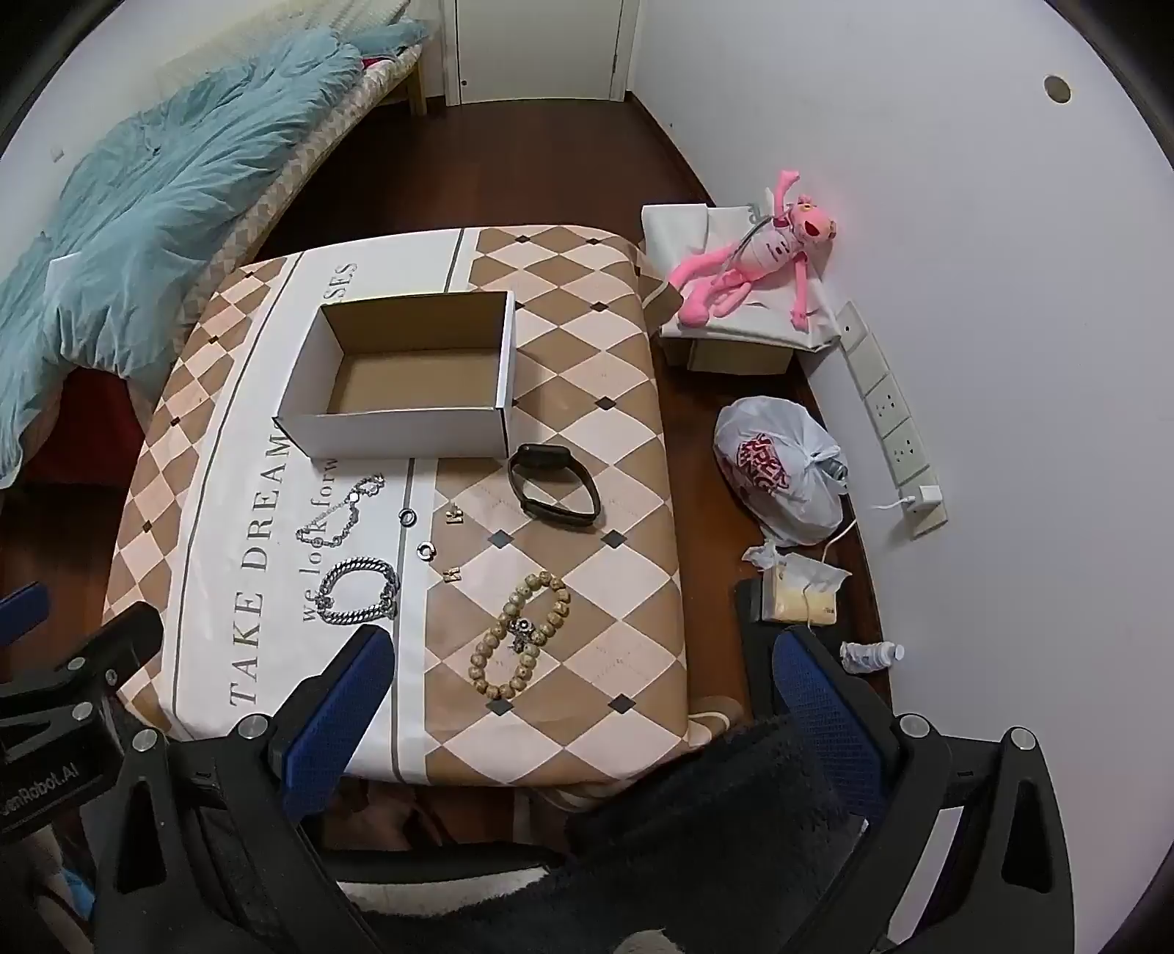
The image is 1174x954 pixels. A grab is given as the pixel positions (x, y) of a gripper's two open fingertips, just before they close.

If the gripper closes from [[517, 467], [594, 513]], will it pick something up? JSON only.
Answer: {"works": false, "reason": "too_narrow"}

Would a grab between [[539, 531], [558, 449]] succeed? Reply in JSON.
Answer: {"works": true}

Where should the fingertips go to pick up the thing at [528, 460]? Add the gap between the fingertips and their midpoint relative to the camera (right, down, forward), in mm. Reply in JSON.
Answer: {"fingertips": [[513, 514], [582, 455]], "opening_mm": 71, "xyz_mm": [-26, -12, 339]}

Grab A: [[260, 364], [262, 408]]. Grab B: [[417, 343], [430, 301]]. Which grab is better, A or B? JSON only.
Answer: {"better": "B", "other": "misses"}

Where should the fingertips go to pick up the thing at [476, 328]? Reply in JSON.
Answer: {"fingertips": [[473, 402], [535, 431]]}

